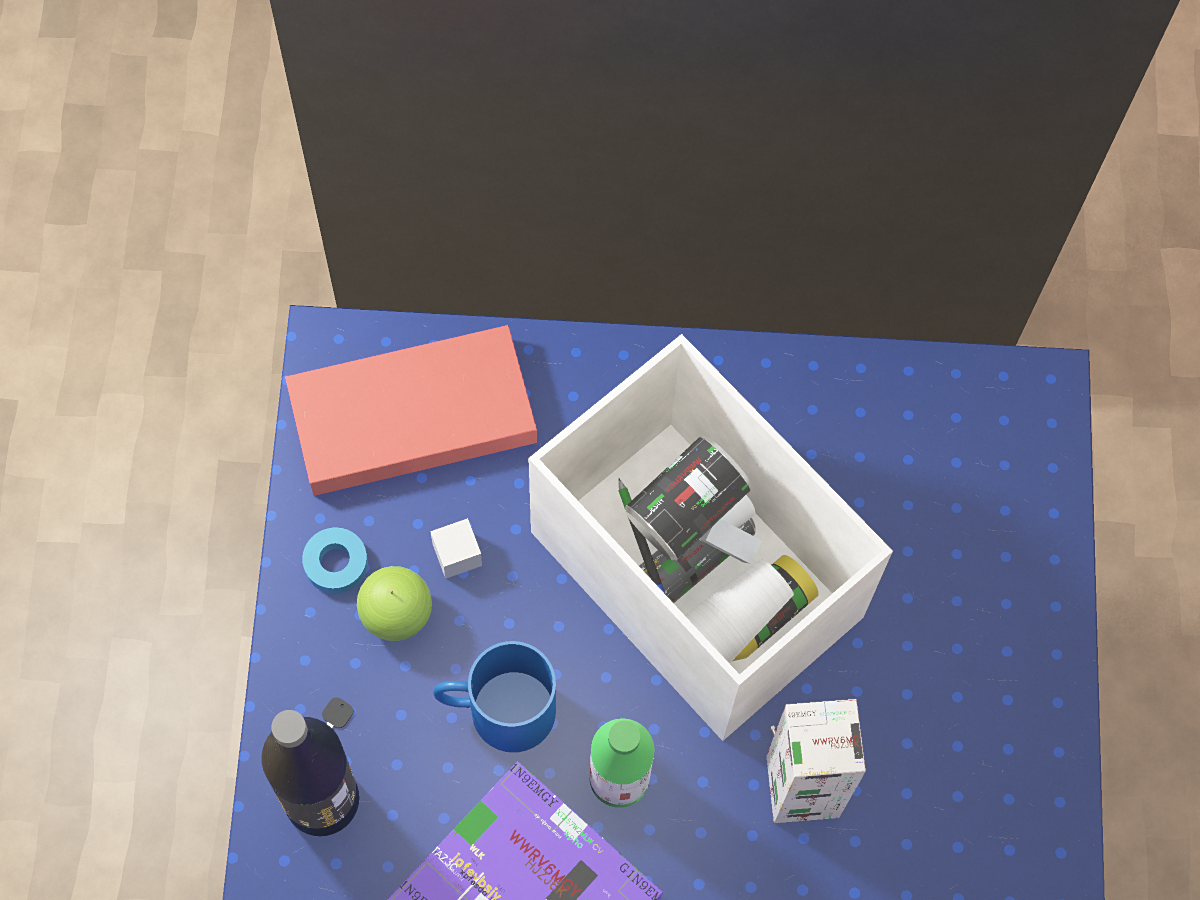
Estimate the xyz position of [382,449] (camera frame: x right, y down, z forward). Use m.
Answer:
(-0.229, -0.001, 2.357)

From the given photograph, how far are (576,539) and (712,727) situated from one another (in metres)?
0.25

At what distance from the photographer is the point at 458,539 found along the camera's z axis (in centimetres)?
232.1

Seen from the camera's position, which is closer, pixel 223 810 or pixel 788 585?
pixel 788 585

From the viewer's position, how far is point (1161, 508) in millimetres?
3132

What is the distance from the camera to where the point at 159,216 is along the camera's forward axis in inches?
128.61

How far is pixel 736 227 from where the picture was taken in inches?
105.69

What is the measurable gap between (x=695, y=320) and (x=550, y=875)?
38.35 inches

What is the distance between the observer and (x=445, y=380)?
2.39 meters

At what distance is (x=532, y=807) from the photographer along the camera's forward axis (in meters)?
2.21

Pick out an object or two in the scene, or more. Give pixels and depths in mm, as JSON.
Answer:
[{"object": "cube", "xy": [456, 548], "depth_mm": 2317}, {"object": "block", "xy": [732, 541], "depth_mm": 2254}]

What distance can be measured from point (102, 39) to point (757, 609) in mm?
1657

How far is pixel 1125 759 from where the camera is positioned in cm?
300.2

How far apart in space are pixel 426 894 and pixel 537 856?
0.373 ft

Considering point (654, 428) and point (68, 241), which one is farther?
point (68, 241)

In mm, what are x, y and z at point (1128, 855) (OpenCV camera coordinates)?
(698, 536, 2955)

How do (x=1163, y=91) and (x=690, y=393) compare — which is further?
(x=1163, y=91)

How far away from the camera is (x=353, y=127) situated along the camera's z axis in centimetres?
250.6
